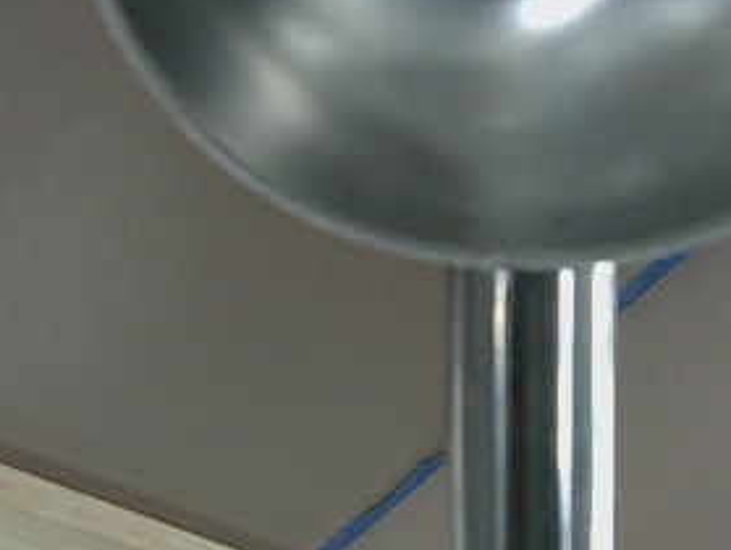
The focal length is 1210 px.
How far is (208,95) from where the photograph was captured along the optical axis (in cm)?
13.2

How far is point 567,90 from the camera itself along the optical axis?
0.419 feet

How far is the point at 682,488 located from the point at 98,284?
28.6cm

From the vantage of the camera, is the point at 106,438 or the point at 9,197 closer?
the point at 9,197

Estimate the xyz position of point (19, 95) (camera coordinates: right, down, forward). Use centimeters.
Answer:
(-10.7, -5.6, 37.7)

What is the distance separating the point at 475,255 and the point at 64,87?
28.3cm

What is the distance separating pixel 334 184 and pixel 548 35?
0.093ft

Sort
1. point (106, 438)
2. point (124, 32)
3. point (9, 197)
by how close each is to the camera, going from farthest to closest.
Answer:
point (106, 438), point (9, 197), point (124, 32)

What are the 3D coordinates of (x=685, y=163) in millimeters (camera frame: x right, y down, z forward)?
(34, -12, 127)

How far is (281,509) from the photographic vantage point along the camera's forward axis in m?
0.531

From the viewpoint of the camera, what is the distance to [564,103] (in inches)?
5.02

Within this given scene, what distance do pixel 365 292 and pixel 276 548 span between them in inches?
6.00

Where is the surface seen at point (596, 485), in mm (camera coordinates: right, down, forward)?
(22, 20, 118)

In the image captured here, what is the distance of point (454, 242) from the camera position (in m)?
0.122

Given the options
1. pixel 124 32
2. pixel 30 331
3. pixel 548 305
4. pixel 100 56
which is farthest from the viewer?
pixel 30 331

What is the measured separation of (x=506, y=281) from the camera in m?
0.116

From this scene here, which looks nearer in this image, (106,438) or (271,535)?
(106,438)

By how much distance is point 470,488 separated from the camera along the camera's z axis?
4.72 inches

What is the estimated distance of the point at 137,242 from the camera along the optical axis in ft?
1.386

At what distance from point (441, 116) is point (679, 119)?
0.026 m

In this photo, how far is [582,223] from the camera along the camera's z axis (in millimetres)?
123

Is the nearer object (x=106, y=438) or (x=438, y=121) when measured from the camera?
(x=438, y=121)

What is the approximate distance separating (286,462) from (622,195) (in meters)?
0.398
